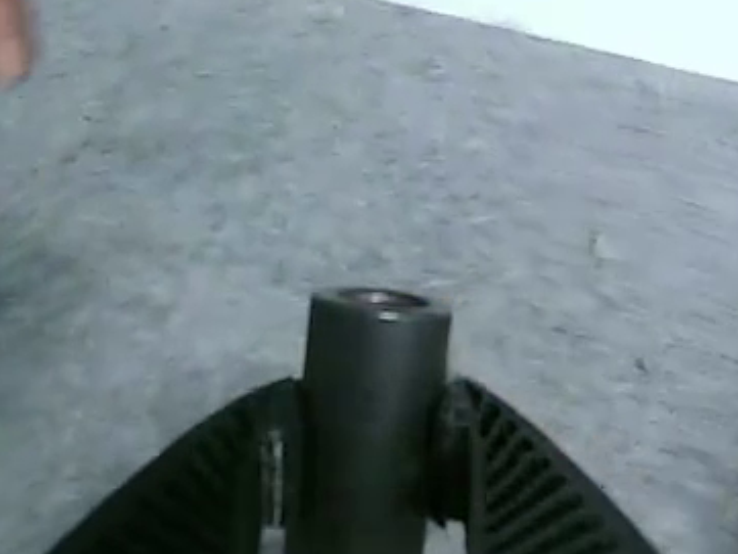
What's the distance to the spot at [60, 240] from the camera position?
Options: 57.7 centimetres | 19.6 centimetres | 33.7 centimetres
33.7 centimetres
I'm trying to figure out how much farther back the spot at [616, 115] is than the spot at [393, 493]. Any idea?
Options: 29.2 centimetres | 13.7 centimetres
29.2 centimetres
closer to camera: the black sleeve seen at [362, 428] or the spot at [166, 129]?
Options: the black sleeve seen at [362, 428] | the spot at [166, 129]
the black sleeve seen at [362, 428]
